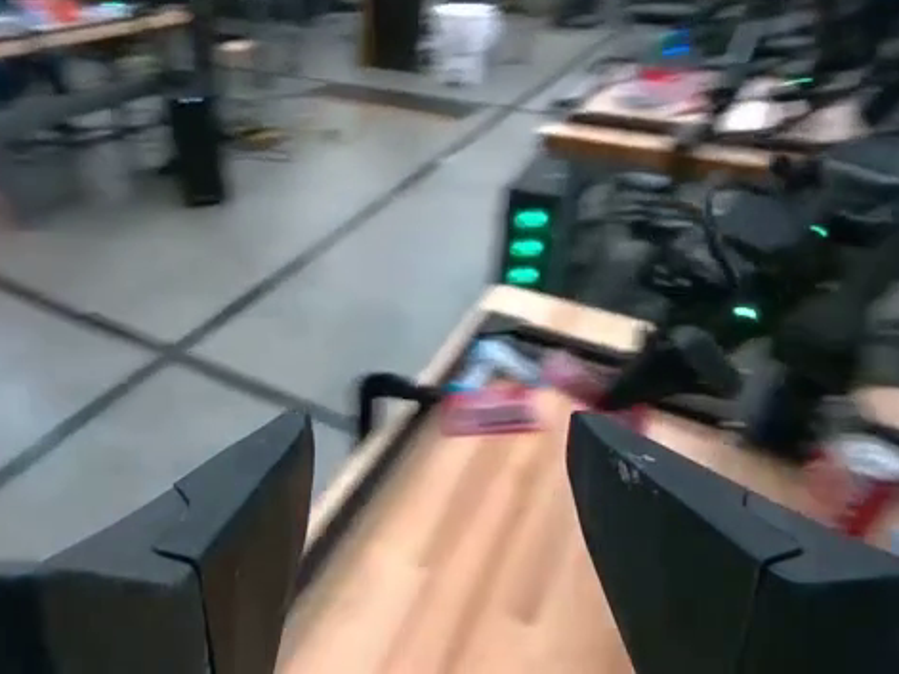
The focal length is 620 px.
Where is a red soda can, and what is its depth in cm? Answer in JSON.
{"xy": [859, 470], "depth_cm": 49.2}
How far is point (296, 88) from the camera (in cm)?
544.0
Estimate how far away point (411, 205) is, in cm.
344.7
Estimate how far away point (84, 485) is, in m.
1.771
